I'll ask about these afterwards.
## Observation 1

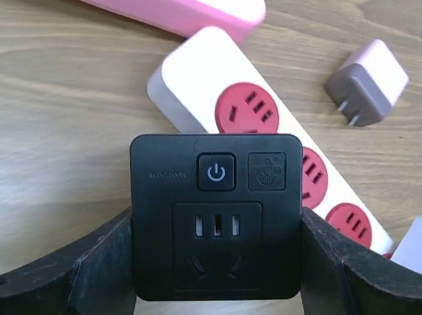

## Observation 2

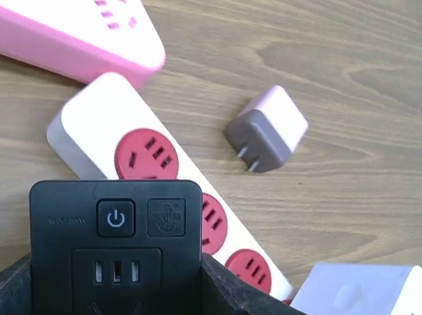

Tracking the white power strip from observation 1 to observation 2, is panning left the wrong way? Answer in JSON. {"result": "no"}
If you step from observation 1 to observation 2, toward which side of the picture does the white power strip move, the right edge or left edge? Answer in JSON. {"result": "left edge"}
